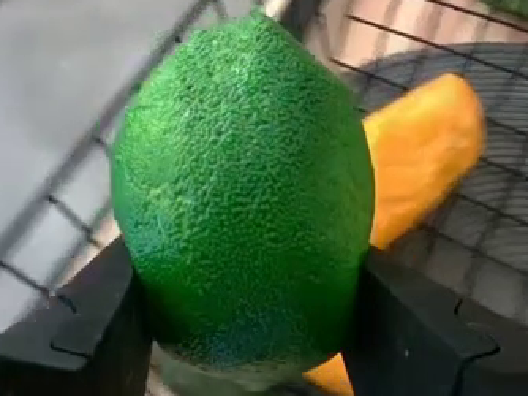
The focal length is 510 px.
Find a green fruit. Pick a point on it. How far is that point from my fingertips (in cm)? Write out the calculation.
Where the fingertips would meet: at (251, 257), depth ≈ 11.0 cm
Green fruit: at (244, 171), depth ≈ 7.8 cm
Forward = object depth - fingertip depth = 7.8 - 11.0 = -3.2 cm
Right of the fingertips ≈ -0.4 cm
Down from the fingertips ≈ -1.8 cm
Straight-line distance = √(forward² + right² + down²) = √((-3.2)² + (-0.4)² + (-1.8)²) = 3.7 cm
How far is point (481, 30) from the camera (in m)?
0.349
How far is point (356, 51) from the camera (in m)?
0.356
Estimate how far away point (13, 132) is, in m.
1.470
